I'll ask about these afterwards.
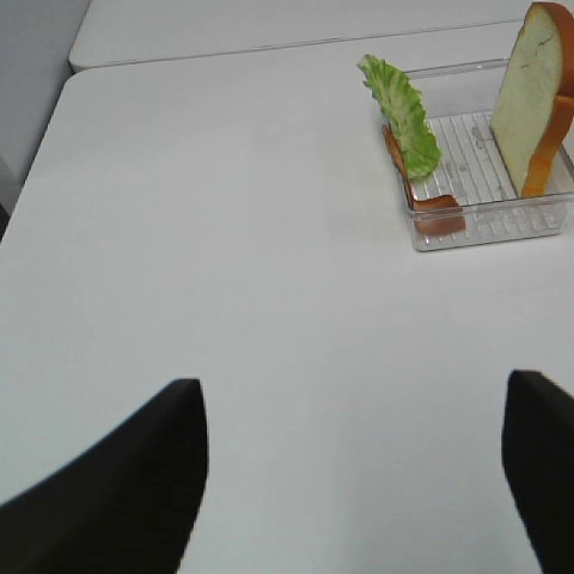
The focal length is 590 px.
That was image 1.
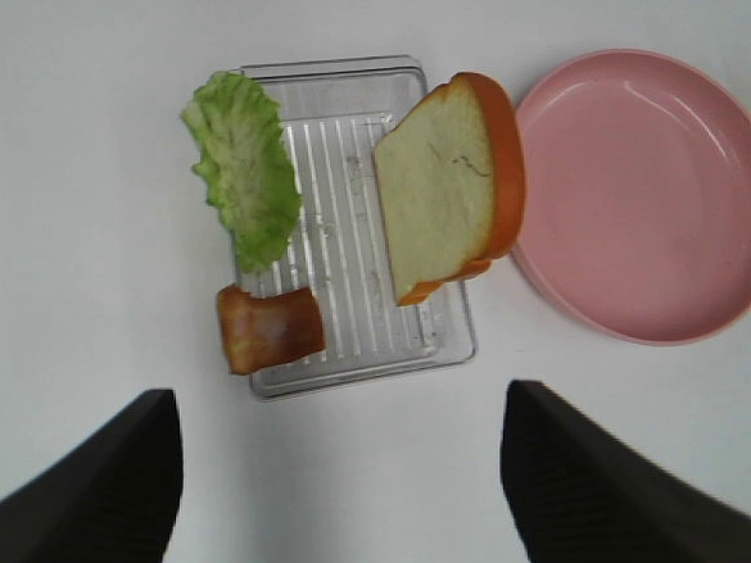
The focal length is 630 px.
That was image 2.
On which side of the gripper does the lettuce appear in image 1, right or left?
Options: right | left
right
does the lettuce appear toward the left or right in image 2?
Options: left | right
left
